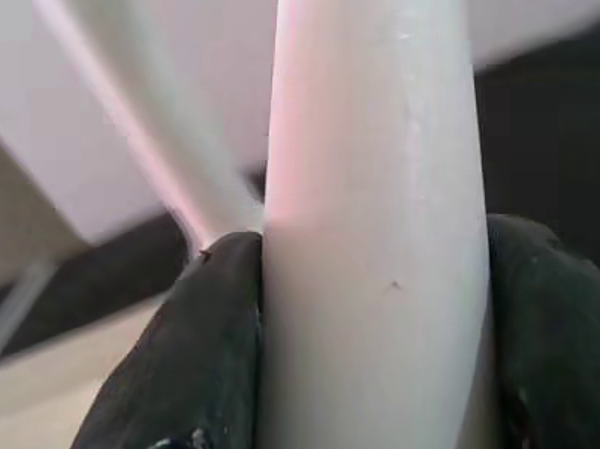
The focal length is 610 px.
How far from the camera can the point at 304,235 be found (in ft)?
0.255

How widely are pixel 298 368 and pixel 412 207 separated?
24 mm

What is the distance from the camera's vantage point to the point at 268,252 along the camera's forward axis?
0.272ft

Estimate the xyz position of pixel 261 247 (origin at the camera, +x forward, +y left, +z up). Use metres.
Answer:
(0.085, 0.005, -0.003)

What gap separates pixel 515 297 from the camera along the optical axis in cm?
7.0

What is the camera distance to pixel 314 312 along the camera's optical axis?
0.074m

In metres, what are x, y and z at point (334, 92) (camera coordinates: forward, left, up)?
(0.081, -0.005, 0.018)

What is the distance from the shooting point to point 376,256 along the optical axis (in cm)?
7.2

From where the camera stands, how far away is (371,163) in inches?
2.99

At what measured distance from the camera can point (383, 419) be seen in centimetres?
6.8

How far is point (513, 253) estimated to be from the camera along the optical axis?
7.5 centimetres

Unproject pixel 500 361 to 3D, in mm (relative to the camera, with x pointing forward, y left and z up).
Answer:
(71, -24, -16)

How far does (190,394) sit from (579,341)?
0.040m

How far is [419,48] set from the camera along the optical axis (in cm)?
8.1

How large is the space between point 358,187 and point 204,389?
30mm
